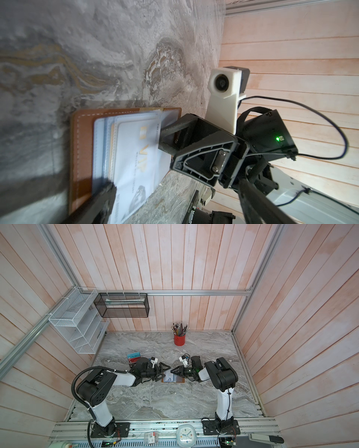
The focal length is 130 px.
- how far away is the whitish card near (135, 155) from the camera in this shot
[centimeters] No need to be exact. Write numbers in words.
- twelve centimetres
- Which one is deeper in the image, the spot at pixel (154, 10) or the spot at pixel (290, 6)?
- the spot at pixel (290, 6)
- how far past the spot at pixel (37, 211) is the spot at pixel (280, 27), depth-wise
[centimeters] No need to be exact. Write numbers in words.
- forty-seven centimetres
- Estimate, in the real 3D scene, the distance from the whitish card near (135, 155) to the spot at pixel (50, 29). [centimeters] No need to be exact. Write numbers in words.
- nine centimetres
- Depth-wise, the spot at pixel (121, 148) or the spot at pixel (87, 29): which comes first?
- the spot at pixel (87, 29)
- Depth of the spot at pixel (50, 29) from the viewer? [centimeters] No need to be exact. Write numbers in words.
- six centimetres
